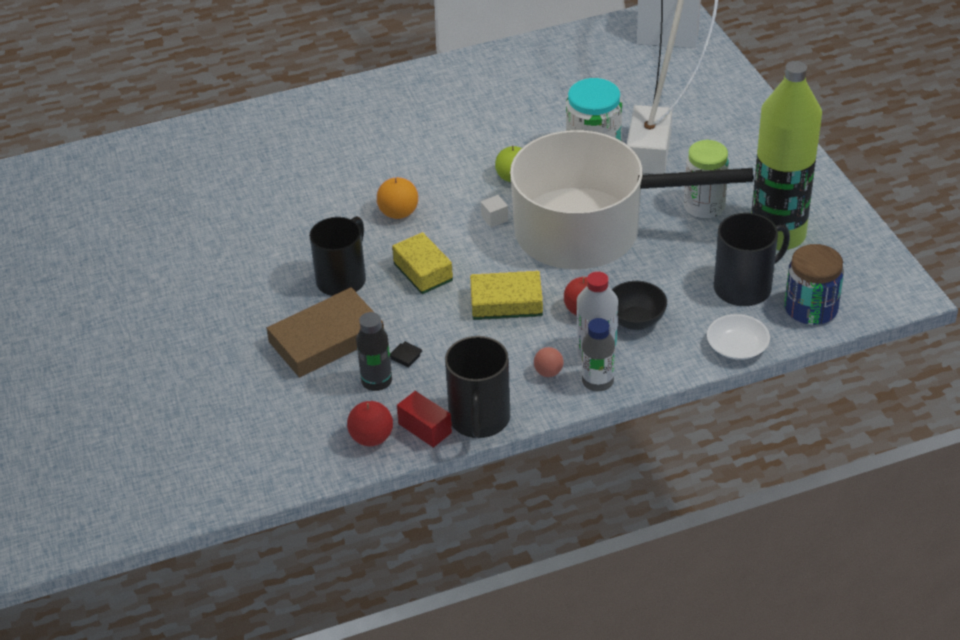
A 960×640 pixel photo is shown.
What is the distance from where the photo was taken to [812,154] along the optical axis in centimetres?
251.5

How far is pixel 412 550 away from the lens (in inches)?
134.02

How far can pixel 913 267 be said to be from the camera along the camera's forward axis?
2588 mm

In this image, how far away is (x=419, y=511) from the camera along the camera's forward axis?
11.404ft

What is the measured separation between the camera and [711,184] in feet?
8.413

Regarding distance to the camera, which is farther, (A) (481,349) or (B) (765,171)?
(B) (765,171)

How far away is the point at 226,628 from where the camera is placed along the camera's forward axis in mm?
3283

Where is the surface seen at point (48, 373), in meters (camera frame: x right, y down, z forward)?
(-0.628, 0.078, 2.491)

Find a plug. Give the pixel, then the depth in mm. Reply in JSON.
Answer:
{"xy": [405, 354], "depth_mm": 2479}

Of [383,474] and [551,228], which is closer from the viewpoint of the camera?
[383,474]

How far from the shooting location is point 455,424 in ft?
7.781

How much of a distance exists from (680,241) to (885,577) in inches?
25.11

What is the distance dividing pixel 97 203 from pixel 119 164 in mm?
102

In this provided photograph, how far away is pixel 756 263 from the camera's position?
2482mm

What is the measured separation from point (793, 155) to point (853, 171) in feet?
5.829

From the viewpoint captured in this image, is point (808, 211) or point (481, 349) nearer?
point (481, 349)

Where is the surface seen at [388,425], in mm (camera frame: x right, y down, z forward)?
(-125, 144, 2339)

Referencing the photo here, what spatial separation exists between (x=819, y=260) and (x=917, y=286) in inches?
7.67
